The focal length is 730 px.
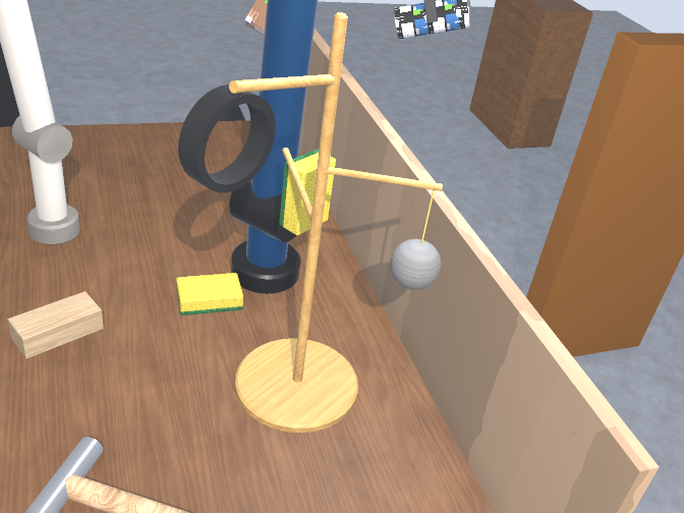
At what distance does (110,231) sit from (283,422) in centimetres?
48.3

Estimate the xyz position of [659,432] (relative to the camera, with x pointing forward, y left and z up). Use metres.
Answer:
(2.250, -0.984, -0.545)

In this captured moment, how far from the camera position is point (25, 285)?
3.455ft

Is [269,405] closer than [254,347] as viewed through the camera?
Yes

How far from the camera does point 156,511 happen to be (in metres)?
0.759

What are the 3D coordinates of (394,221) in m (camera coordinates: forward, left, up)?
(1.035, -0.074, 0.050)

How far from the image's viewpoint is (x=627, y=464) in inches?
23.96

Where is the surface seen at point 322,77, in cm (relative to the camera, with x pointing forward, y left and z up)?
(68.9, 1.9, 16.8)

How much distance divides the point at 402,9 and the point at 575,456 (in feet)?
2.789

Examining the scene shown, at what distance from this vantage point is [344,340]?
1038 millimetres

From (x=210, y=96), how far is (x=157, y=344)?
46.9 cm

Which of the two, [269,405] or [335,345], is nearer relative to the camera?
[269,405]

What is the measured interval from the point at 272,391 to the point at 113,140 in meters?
0.718

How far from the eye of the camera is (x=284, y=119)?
0.961m

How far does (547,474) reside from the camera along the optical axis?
0.725m

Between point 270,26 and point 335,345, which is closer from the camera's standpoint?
point 270,26

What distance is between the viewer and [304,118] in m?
1.404

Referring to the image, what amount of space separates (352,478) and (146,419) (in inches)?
10.10

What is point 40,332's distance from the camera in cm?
93.3

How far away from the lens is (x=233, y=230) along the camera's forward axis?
1224 millimetres

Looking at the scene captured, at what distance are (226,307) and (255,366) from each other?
132 millimetres
